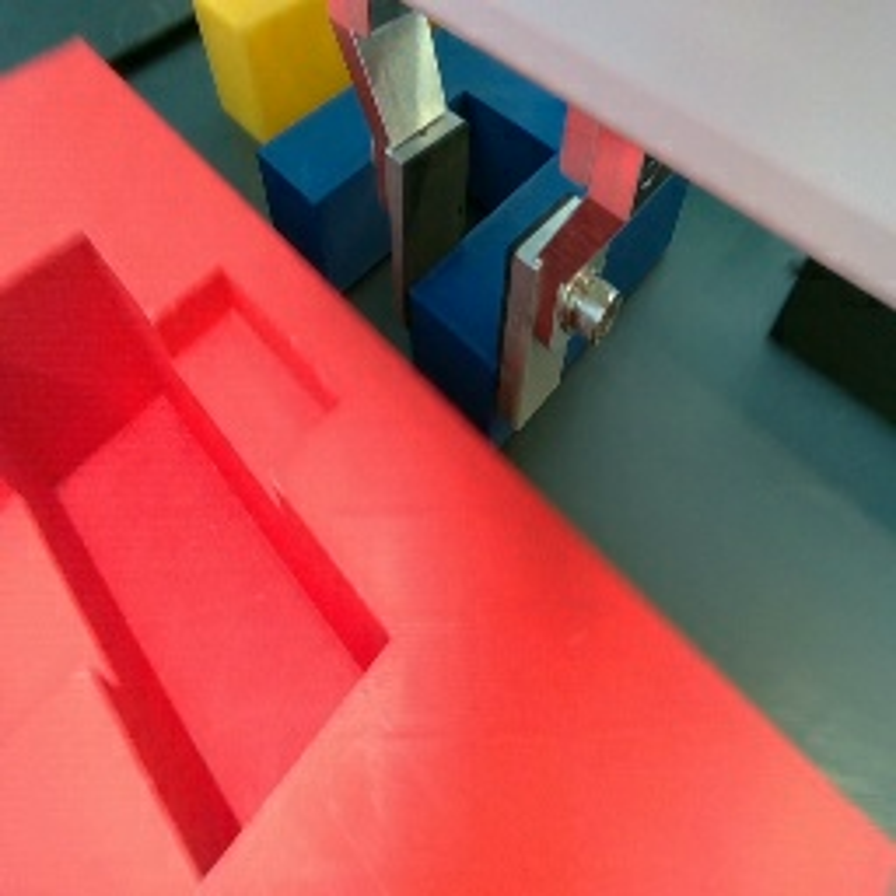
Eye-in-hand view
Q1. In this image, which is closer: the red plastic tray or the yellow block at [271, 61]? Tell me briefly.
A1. The red plastic tray, it seems.

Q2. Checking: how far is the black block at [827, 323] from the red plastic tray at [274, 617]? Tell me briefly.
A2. Approximately 17.0cm.

